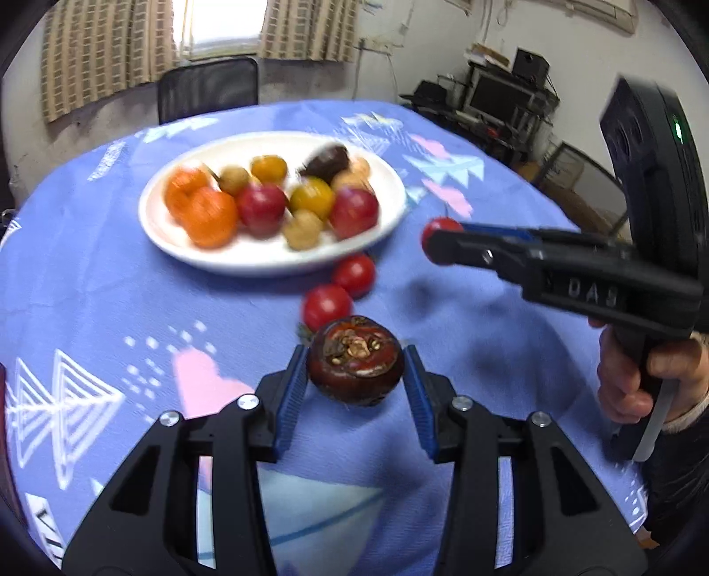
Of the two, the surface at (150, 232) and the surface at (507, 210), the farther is the surface at (507, 210).
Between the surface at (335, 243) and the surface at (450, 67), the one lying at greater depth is the surface at (450, 67).
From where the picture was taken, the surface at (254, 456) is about 6.1 cm away.
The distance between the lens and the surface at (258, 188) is 18.8 cm.
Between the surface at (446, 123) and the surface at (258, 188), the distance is 138.9 cm.
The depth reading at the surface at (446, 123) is 120.8 cm.
